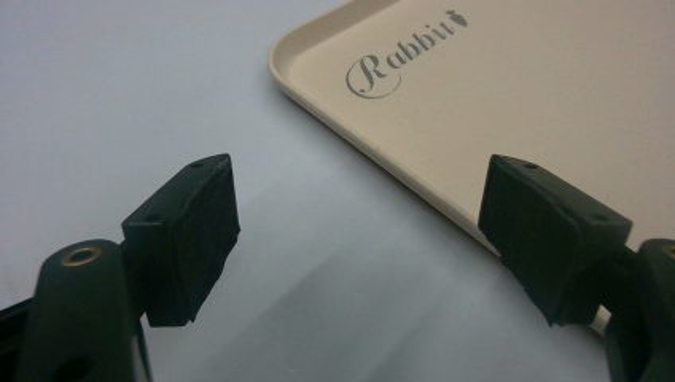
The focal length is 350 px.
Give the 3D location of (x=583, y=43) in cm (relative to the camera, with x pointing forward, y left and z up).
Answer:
(19.6, -14.1, 8.5)

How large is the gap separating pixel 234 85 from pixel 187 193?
0.13m

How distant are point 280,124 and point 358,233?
0.07 meters

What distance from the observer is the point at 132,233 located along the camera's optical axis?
2.70 inches

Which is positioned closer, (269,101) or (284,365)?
(284,365)

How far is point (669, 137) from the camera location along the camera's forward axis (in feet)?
0.51

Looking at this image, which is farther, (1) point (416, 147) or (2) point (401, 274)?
(1) point (416, 147)

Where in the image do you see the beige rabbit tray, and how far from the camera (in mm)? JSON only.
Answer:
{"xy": [516, 104], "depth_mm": 171}

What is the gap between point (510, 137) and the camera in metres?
0.16

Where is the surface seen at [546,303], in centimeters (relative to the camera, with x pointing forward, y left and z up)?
(8.1, -4.9, -2.6)

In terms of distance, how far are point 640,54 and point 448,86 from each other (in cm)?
11.2

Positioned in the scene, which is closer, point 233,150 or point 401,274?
point 401,274

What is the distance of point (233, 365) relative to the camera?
0.11m

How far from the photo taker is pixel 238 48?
212 mm

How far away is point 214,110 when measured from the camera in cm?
18.2

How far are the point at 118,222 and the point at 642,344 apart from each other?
171mm

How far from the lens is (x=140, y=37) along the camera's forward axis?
0.22m

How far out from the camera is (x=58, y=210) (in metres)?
0.15
